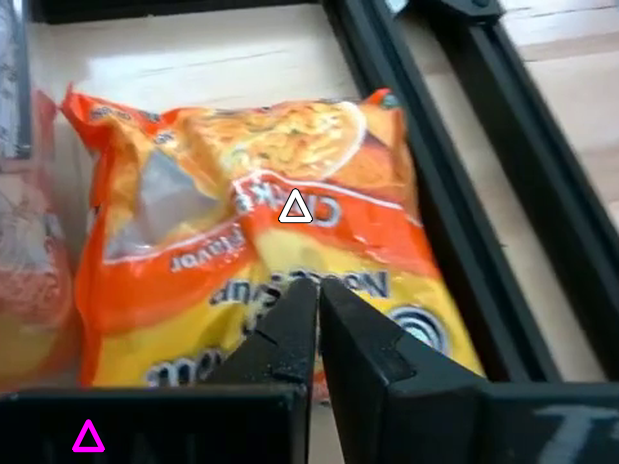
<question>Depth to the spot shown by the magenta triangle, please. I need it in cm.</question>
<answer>3 cm</answer>
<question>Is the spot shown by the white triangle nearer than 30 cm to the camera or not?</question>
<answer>yep</answer>
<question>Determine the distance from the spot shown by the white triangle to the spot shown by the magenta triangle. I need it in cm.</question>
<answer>10 cm</answer>
